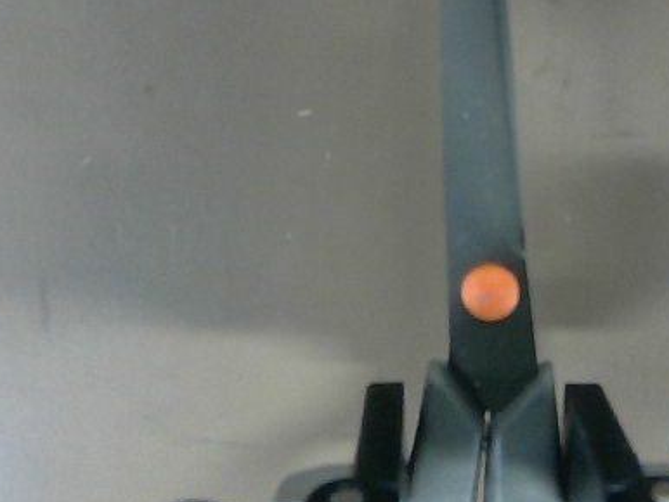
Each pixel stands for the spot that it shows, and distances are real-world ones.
A straight line from point (233, 56) to point (106, 424) would be 93 mm long.
Of point (106, 424) and point (175, 70), the more remote from the camera is point (106, 424).
Along the camera's viewing axis, point (387, 262) is 173 mm out.
Point (233, 56) appears at a camera distance of 160 mm.
In the real scene, point (186, 168) and point (597, 310) are separated by 93 mm, point to point.
The distance between the lens and point (186, 168) is 171 mm.
Point (597, 310) appears at a camera distance of 171 mm.
Relative to the camera, point (184, 158) sits at a depth of 170 mm.
